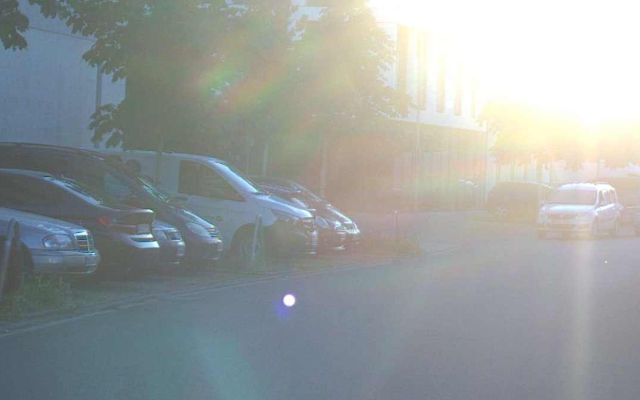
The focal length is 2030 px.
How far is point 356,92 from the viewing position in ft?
146

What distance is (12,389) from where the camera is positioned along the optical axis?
44.2ft

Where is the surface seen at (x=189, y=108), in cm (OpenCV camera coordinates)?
(-208, -144, 3258)

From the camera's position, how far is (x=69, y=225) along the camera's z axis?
23.4m

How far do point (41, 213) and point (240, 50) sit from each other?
30.6 feet

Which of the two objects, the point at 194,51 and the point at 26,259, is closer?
the point at 26,259

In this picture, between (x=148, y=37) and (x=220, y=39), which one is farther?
(x=148, y=37)

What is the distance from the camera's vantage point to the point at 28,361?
615 inches

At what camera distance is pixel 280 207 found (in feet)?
115

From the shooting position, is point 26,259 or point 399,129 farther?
point 399,129

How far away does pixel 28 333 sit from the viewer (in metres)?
18.5

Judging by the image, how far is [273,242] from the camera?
115ft

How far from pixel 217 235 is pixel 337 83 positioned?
16.4 metres

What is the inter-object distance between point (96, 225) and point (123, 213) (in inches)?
72.9

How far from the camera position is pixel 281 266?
32960 millimetres

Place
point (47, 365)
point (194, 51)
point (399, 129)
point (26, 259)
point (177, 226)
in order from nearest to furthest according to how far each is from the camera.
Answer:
1. point (47, 365)
2. point (26, 259)
3. point (177, 226)
4. point (194, 51)
5. point (399, 129)

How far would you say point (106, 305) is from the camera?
22673mm

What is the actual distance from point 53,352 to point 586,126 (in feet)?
180

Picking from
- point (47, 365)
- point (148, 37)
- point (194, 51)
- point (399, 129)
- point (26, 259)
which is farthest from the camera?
point (399, 129)

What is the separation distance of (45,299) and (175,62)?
11.5 meters

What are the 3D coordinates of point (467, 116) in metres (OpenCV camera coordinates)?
(5.75, -3.26, 79.10)

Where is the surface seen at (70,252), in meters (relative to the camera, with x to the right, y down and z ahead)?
(-2.80, 0.58, 23.01)

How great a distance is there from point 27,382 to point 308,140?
32802 millimetres
